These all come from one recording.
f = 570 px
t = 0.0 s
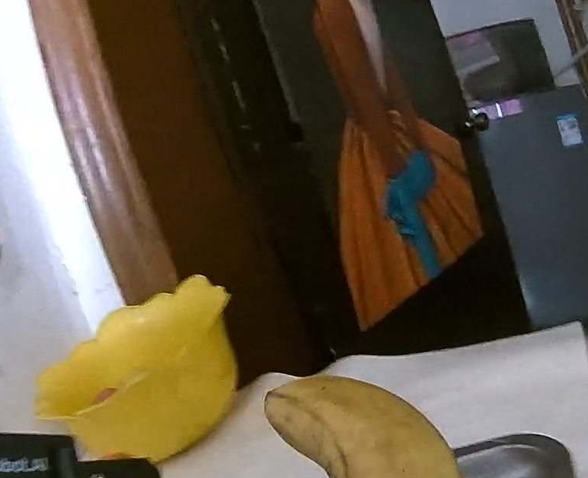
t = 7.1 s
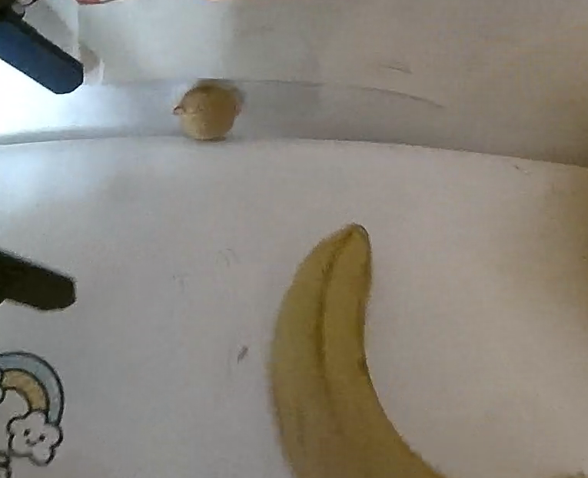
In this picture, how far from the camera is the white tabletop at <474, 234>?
26.9 cm
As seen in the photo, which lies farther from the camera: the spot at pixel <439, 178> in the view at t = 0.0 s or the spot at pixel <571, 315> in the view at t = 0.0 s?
the spot at pixel <571, 315> in the view at t = 0.0 s
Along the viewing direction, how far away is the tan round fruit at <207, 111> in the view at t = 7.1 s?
27.7 cm
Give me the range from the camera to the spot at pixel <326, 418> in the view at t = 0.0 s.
15.2 cm
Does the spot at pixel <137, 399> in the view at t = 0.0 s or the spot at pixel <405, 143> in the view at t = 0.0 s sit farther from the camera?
the spot at pixel <405, 143> in the view at t = 0.0 s
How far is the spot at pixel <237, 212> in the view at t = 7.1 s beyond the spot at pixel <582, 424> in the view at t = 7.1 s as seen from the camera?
5.7 cm
